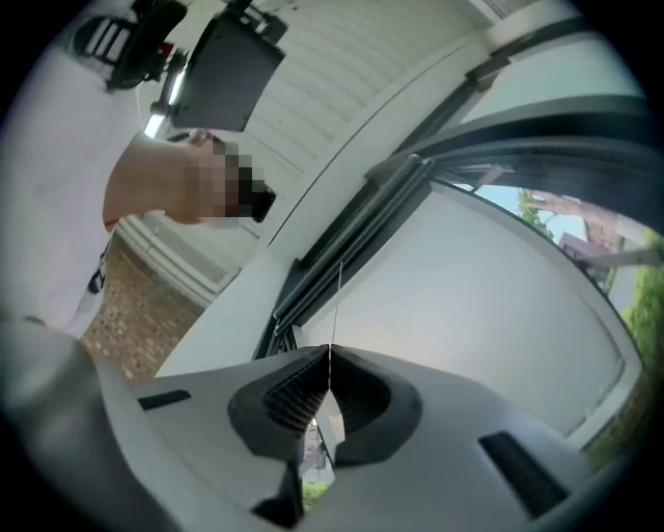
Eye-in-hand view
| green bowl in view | 0 |
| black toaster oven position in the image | Not in the image |
